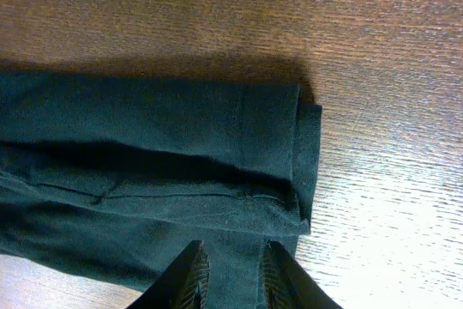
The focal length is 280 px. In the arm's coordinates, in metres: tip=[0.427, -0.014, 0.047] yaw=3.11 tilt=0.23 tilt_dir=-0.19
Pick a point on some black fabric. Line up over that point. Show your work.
Black fabric: pixel (121, 167)
Where the gripper would land: (253, 195)
Error right in the image ~ -0.074 m
Error up in the image ~ 0.003 m
Image right, in the arm's axes = (cos(yaw), sin(yaw)) = (cos(3.11), sin(3.11)) = (-1.000, 0.032)
Image up, in the arm's axes = (-sin(yaw), cos(yaw)) = (-0.032, -1.000)
Move = error right * image right + error up * image up = -0.074 * (-1.000, 0.032) + 0.003 * (-0.032, -1.000) = (0.074, -0.005) m
Goal = tip + move = (0.427, -0.014) + (0.074, -0.005) = (0.501, -0.019) m
Length of the move = sqrt(0.074**2 + (-0.005)**2) = 0.074 m
Already lined up (within 0.02 m)? 0.074 >= 0.02, so no
